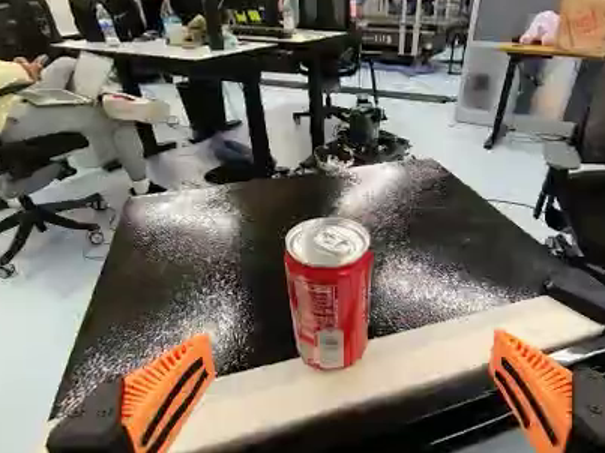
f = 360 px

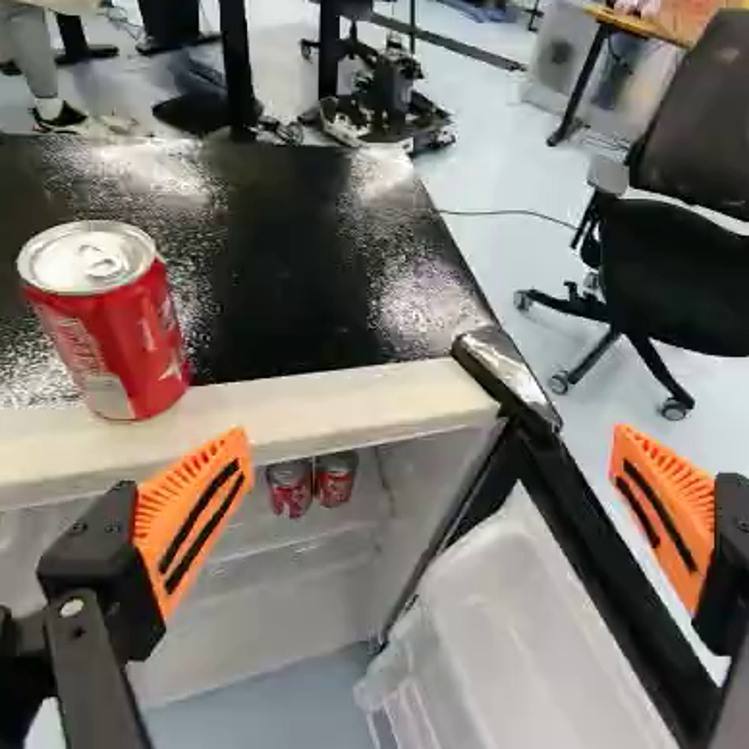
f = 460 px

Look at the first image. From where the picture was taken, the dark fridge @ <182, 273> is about 353 mm away.
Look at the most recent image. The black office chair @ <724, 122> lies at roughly 1171 mm from the camera.
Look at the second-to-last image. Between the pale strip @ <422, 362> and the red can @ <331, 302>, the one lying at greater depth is the pale strip.
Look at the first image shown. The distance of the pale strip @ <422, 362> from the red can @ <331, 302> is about 99 mm.
